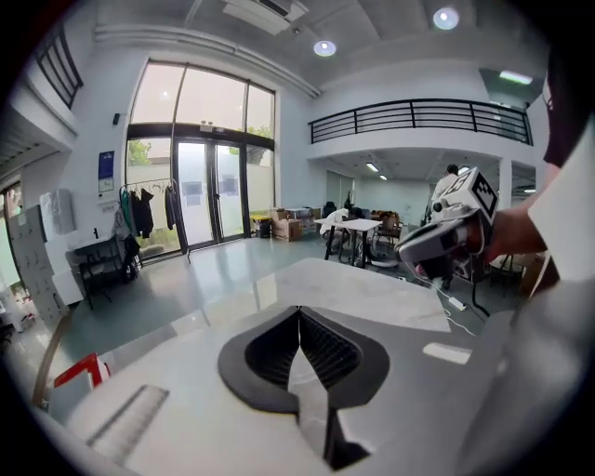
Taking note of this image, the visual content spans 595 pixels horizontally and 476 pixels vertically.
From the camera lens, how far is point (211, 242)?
9.982ft

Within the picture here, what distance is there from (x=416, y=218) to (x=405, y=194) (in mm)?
1132

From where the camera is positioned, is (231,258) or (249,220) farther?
(249,220)

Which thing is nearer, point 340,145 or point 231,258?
point 231,258

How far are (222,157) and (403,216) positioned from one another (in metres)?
7.155

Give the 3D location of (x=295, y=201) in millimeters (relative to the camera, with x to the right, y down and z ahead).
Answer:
(-32, -1153, 4315)

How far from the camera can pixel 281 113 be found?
3.210 metres

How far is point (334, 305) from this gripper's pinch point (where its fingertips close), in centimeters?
37.1

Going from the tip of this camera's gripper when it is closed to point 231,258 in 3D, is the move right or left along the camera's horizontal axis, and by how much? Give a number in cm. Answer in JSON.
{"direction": "left", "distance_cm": 124.1}

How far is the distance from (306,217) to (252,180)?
1842 millimetres

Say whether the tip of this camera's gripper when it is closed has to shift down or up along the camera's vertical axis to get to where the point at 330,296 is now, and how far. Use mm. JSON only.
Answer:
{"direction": "down", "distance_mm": 152}

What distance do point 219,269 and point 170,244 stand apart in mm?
1449

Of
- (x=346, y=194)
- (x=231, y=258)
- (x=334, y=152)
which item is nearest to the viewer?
(x=231, y=258)

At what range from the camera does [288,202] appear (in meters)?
4.137

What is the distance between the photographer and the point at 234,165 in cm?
305.2

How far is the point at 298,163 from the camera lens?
4075 millimetres

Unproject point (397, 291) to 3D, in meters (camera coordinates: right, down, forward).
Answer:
(0.391, 0.208, 0.453)

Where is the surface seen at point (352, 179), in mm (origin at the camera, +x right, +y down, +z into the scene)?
(2852, -2927, 6476)

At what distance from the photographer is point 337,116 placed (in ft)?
10.956

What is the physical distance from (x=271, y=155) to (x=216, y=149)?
158.6 centimetres

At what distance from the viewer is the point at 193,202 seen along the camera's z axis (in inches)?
101.35

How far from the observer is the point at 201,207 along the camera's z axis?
8.911 ft

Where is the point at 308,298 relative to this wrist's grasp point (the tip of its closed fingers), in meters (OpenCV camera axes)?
(0.033, 0.156, 0.345)

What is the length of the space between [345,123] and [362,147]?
41.67 inches

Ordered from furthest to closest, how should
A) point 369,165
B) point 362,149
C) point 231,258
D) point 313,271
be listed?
point 369,165 → point 362,149 → point 231,258 → point 313,271

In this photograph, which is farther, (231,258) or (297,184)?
(297,184)

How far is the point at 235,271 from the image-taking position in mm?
2058
